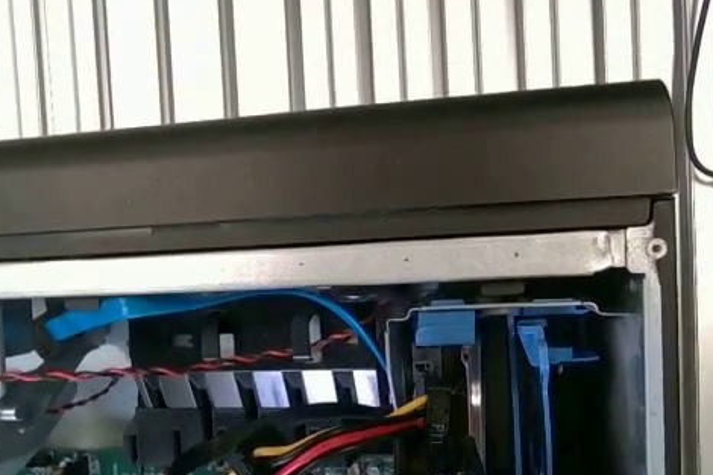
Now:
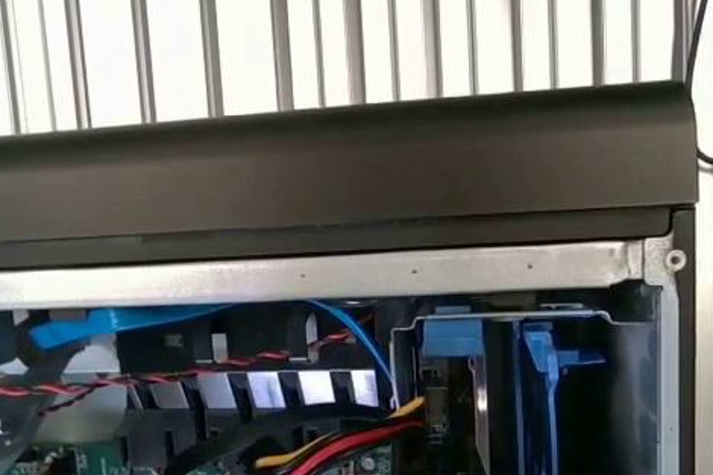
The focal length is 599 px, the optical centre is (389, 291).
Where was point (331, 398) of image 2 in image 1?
[333, 398]
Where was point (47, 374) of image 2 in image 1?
[62, 367]
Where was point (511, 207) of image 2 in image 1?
[498, 197]
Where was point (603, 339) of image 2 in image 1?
[601, 340]
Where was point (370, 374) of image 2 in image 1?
[372, 374]
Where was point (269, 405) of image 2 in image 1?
[273, 405]
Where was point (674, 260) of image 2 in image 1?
[655, 248]
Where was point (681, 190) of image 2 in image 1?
[661, 181]
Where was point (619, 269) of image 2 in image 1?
[603, 257]
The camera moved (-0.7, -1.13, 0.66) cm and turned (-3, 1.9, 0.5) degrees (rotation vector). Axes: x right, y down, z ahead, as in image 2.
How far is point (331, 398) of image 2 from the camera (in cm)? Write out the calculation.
In image 1: (333, 398)
Lens distortion: small
Without the rotation = (333, 398) rotated by (3, -1.9, -0.5) degrees = (314, 367)
Shift in y = 367 - 398 = -31 px
Pixels from centre = 367 - 291 = 76 px
Depth = (focal length · move down - pixels from centre · move ahead) / shift = (599 · (-1.13) - 76 · 0.66) / (-31) = (-676.87 - 50.16) / (-31) = -727.03 / (-31) = 23.5 cm
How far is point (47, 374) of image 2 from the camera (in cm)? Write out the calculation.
In image 1: (62, 367)
Lens distortion: small
Without the rotation = (62, 367) rotated by (3, -1.9, -0.5) degrees = (38, 339)
Shift in y = 339 - 374 = -35 px
Pixels from centre = 339 - 291 = 48 px
Depth = (focal length · move down - pixels from centre · move ahead) / shift = (599 · (-1.13) - 48 · 0.66) / (-35) = (-676.87 - 31.68) / (-35) = -708.55 / (-35) = 20.2 cm
